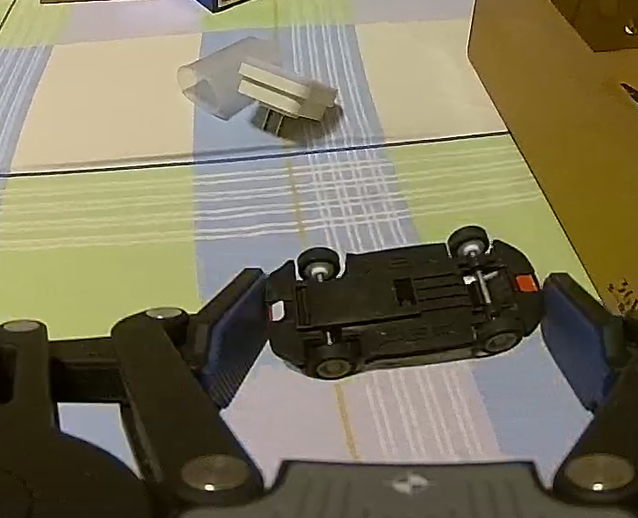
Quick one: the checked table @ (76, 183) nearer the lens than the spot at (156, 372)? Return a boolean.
false
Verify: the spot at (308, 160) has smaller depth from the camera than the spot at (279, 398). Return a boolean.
false
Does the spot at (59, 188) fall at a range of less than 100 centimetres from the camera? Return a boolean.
true
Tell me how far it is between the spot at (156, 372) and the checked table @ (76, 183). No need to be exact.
approx. 40 centimetres
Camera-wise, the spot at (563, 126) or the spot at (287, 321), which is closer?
the spot at (287, 321)
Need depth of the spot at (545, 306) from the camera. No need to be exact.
approx. 14 centimetres
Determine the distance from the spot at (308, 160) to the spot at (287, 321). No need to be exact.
approx. 34 centimetres
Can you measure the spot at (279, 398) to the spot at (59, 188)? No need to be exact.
approx. 23 centimetres
